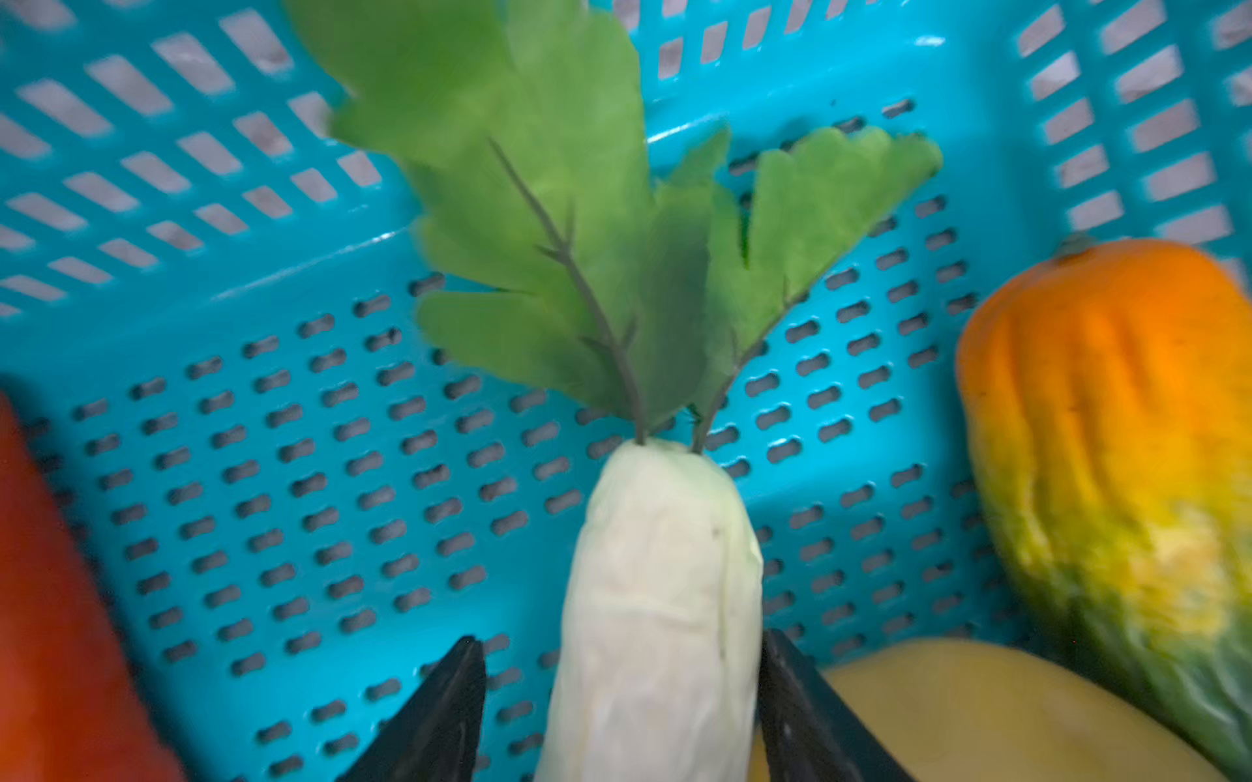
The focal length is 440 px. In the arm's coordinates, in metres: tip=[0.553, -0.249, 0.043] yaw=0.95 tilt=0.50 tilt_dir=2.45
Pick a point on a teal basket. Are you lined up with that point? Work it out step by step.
Teal basket: pixel (323, 498)
Going straight down, the gripper lands at: (614, 666)
Gap right in the picture ≈ -0.075 m
Gap up in the picture ≈ 0.030 m
Picture right, in the arm's axes = (cos(yaw), sin(yaw)) = (cos(0.95), sin(0.95)) = (0.582, 0.813)
Picture up, in the arm's axes = (-sin(yaw), cos(yaw)) = (-0.813, 0.582)
Move = gap right * picture right + gap up * picture up = -0.075 * (0.582, 0.813) + 0.030 * (-0.813, 0.582) = (-0.068, -0.044) m
Target = tip + move = (0.553, -0.249) + (-0.068, -0.044) = (0.485, -0.293) m
Length of the move = sqrt((-0.068)^2 + (-0.044)^2) = 0.081 m
Lined up (within 0.02 m)? 0.081 >= 0.02, so no
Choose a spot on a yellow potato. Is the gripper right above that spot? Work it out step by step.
Yellow potato: pixel (975, 712)
Going straight down, the gripper lands at: (614, 666)
Gap right in the picture ≈ 0.069 m
Gap up in the picture ≈ -0.004 m
Picture right, in the arm's axes = (cos(yaw), sin(yaw)) = (cos(0.95), sin(0.95)) = (0.582, 0.813)
Picture up, in the arm's axes = (-sin(yaw), cos(yaw)) = (-0.813, 0.582)
Move = gap right * picture right + gap up * picture up = 0.069 * (0.582, 0.813) + (-0.004) * (-0.813, 0.582) = (0.043, 0.054) m
Target = tip + move = (0.553, -0.249) + (0.043, 0.054) = (0.596, -0.195) m
Length of the move = sqrt(0.043^2 + 0.054^2) = 0.069 m
Lined up (within 0.02 m)? 0.069 >= 0.02, so no
